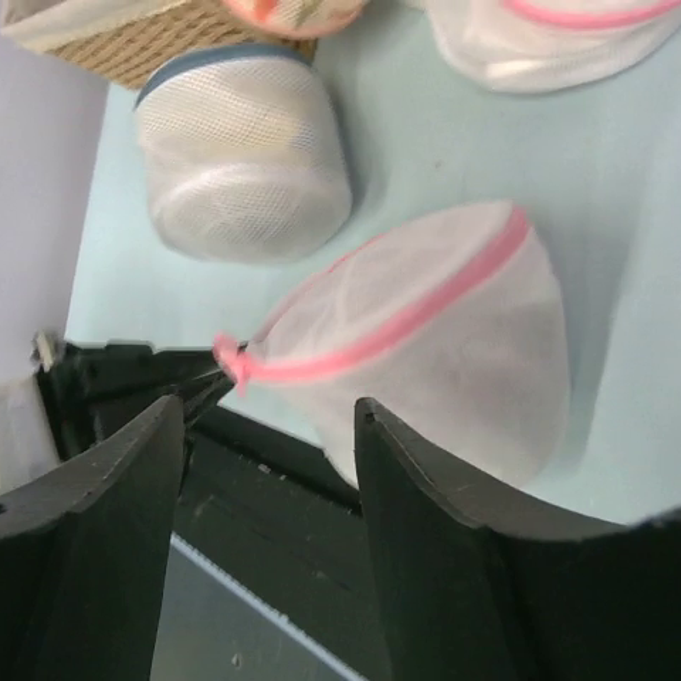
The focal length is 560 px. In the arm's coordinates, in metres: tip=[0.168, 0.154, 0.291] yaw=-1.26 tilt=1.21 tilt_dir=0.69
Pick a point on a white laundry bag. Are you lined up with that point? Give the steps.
White laundry bag: pixel (515, 46)
Where the gripper would land if lowered vertically: (551, 420)
Gap right in the picture ≈ -0.002 m
Gap up in the picture ≈ 0.234 m
Picture right, in the arm's axes = (cos(yaw), sin(yaw)) = (cos(-1.26), sin(-1.26)) = (0.306, -0.952)
Picture up, in the arm's axes = (-sin(yaw), cos(yaw)) = (0.952, 0.306)
Move = gap right * picture right + gap up * picture up = -0.002 * (0.306, -0.952) + 0.234 * (0.952, 0.306) = (0.222, 0.074) m
Target = tip + move = (0.168, 0.154) + (0.222, 0.074) = (0.390, 0.228) m
Length of the move = sqrt(0.222^2 + 0.074^2) = 0.234 m
Lined up (within 0.02 m)? 0.234 >= 0.02, so no
